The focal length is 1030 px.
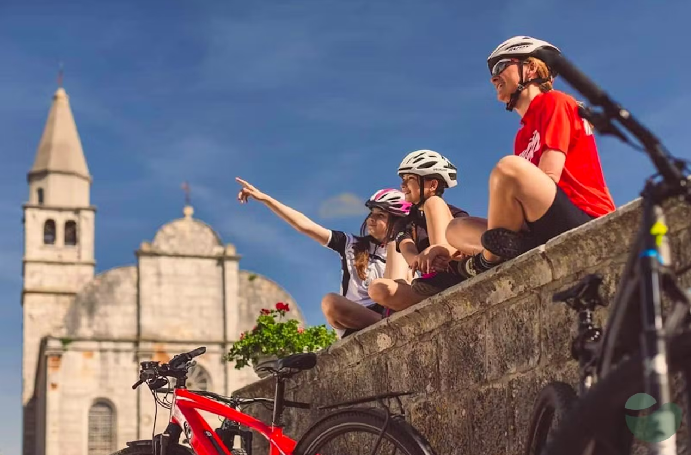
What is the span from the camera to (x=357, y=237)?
6574 millimetres

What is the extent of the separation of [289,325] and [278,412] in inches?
337

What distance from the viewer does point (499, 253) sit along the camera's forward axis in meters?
3.62

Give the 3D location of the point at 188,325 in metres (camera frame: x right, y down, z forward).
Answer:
(-5.00, 3.12, 32.84)

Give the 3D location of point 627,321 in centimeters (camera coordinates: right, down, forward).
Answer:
(61, 21, 225)

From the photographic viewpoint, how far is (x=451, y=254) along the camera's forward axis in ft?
14.5

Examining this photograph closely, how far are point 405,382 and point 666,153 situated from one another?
2.55m

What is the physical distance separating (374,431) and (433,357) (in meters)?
1.01

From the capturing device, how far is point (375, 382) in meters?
4.79

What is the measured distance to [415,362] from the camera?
443 centimetres

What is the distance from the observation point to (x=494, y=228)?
362 centimetres

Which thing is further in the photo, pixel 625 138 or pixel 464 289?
pixel 464 289

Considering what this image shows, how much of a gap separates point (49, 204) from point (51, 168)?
57.4 inches

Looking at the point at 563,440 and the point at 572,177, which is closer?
the point at 563,440

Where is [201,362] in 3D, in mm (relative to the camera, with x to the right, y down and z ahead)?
(-4392, 4102, 31484)

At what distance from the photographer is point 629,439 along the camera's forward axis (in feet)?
7.16

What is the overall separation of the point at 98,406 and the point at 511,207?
2885 cm

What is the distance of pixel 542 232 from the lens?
3.62 metres

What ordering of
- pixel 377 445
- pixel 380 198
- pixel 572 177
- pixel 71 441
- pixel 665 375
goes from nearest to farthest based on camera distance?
1. pixel 665 375
2. pixel 377 445
3. pixel 572 177
4. pixel 380 198
5. pixel 71 441

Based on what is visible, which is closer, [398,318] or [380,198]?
[398,318]

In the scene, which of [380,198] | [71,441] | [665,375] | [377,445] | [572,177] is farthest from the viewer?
[71,441]

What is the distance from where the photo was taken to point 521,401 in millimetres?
3639

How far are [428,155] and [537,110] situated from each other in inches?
51.5
